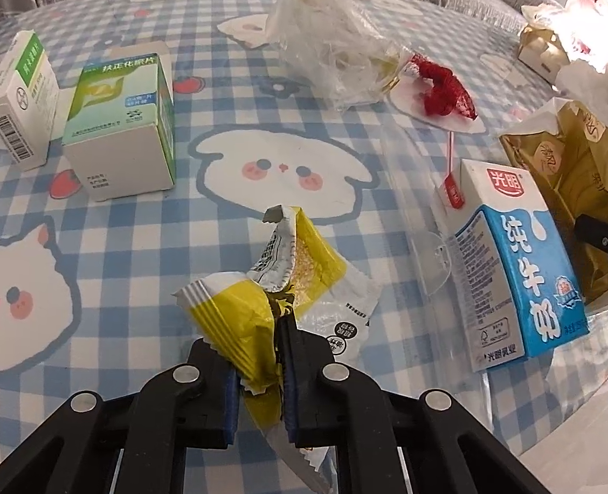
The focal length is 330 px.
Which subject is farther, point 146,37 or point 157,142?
point 146,37

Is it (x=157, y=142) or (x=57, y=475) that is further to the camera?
(x=157, y=142)

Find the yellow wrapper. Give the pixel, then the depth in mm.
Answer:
(262, 300), 93 mm

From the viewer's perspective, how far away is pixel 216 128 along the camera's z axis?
7.74 inches

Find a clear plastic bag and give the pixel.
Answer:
(326, 46)

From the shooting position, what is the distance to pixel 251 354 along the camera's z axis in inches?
3.37

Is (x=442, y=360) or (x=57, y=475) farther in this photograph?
(x=442, y=360)

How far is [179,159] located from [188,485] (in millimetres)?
170

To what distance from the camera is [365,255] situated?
172mm

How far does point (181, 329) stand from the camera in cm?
13.6

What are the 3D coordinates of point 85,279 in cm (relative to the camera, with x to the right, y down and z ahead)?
(-10.5, 1.7, 13.6)

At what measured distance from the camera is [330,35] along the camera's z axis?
0.18m

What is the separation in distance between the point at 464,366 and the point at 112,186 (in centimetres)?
20.6

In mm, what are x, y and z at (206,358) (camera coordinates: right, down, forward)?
(-25, 30, 83)

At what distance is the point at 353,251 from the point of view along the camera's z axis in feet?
0.56

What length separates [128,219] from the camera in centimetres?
15.6

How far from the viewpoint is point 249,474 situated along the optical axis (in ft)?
0.37

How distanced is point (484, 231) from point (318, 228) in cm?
8.6

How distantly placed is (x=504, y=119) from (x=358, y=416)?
338mm

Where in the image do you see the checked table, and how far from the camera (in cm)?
(132, 246), 14.9 cm
